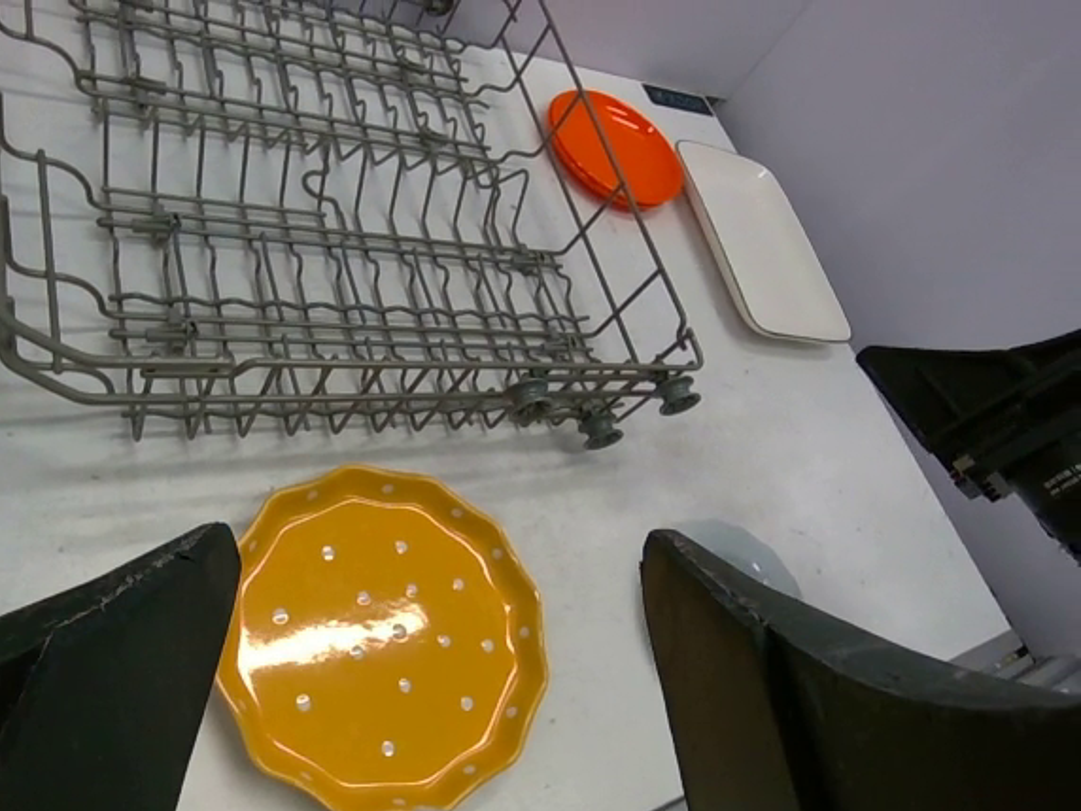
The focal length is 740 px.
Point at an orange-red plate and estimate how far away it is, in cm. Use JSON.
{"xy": [651, 165], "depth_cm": 75.7}
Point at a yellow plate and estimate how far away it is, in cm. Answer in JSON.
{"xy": [382, 675], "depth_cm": 40.9}
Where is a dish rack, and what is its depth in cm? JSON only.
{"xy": [293, 216], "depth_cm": 53.3}
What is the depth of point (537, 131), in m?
0.721
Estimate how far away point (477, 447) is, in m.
0.519
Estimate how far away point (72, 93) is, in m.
0.494
